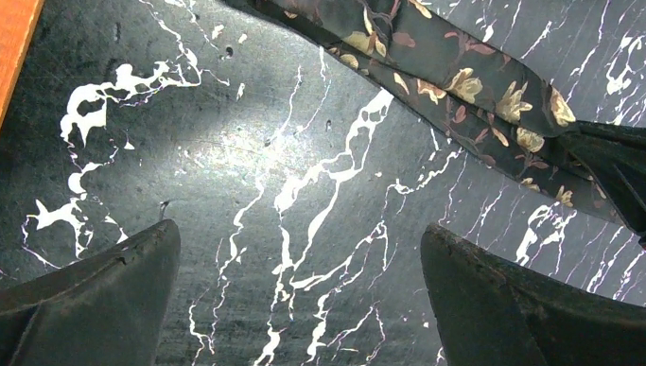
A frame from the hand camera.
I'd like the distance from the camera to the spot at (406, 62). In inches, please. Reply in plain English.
The distance between the lens and the spot at (406, 62) is 8.2 inches.
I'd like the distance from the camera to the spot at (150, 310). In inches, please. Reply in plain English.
The distance between the lens and the spot at (150, 310) is 4.7 inches.
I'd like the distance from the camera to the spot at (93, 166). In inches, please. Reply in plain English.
The distance between the lens and the spot at (93, 166) is 7.0 inches.
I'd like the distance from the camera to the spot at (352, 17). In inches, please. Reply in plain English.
The distance between the lens and the spot at (352, 17) is 7.4 inches.
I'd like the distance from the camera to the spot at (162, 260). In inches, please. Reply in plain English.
The distance between the lens and the spot at (162, 260) is 5.1 inches.
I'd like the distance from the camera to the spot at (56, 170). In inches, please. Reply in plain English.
The distance between the lens and the spot at (56, 170) is 6.8 inches.
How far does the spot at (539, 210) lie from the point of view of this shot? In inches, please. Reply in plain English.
From where the picture was taken, the spot at (539, 210) is about 12.9 inches away.
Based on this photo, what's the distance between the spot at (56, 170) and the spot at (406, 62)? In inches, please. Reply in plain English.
distance from the spot at (56, 170) to the spot at (406, 62) is roughly 6.7 inches
